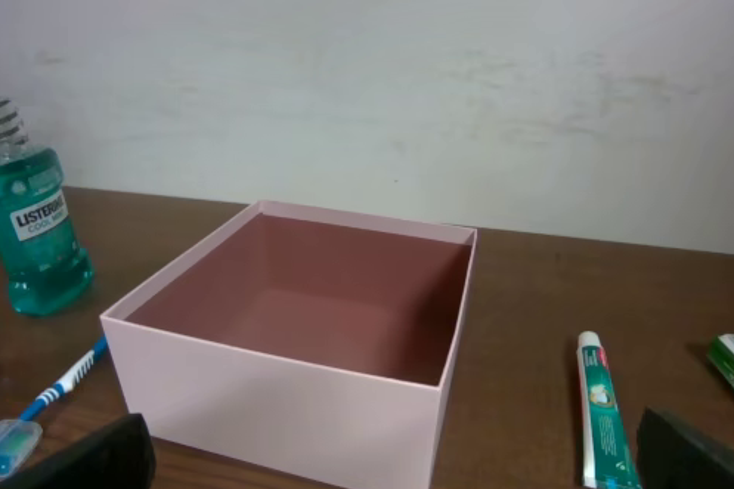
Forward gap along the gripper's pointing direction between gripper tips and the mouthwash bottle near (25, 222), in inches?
11
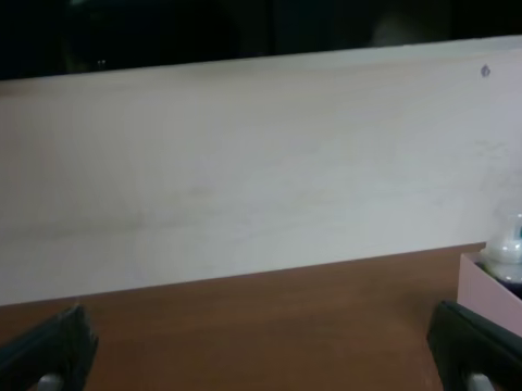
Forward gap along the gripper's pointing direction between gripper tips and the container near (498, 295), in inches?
9
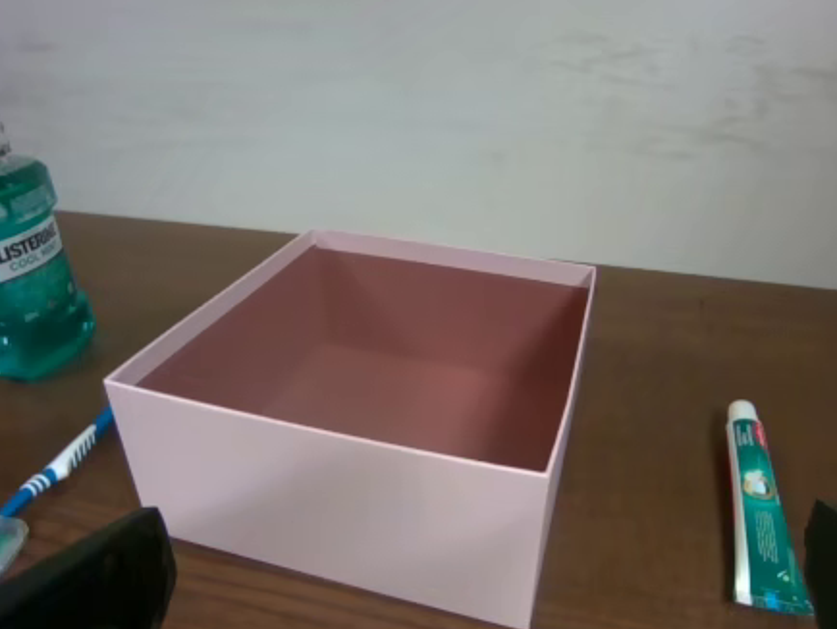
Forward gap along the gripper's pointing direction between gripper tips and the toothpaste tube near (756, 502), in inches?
7
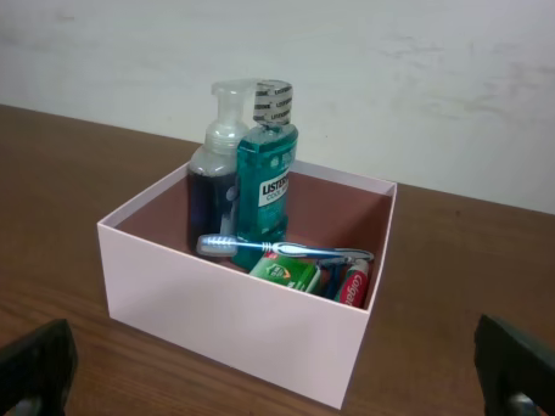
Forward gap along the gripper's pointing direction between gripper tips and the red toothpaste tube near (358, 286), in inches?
9
